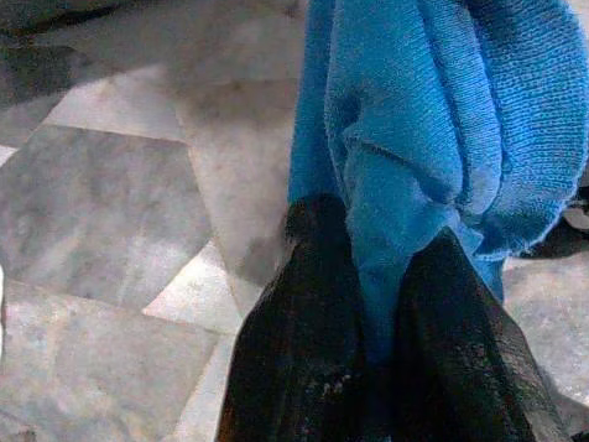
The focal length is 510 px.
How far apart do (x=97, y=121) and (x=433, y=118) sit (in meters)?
0.97

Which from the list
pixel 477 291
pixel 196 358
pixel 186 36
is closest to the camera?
pixel 477 291

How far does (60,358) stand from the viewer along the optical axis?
0.84m

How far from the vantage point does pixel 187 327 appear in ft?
2.60

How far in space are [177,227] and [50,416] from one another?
0.35 metres

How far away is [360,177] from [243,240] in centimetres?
73.9

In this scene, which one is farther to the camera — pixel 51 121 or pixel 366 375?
pixel 51 121

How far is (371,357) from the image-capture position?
68 millimetres

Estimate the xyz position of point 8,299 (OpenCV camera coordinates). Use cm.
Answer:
(-49.5, 13.4, 89.5)

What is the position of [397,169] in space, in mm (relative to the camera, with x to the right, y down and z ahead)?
(14, -7, 68)

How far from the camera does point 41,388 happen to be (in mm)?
837

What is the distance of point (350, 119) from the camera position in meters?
0.07

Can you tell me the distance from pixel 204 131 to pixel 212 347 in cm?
36.4

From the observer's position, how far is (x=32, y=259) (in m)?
0.90

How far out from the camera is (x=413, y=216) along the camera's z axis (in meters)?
0.07

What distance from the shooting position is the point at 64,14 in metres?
0.99

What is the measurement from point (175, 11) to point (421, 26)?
1006 millimetres

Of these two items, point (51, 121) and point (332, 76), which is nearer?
point (332, 76)

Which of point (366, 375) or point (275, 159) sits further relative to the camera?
point (275, 159)

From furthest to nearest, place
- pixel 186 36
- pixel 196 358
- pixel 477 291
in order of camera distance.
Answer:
pixel 186 36 → pixel 196 358 → pixel 477 291

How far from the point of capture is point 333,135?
0.08 meters

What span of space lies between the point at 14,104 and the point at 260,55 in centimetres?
51.3

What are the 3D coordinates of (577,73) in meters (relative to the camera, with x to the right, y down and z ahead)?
(0.041, -0.021, 0.068)
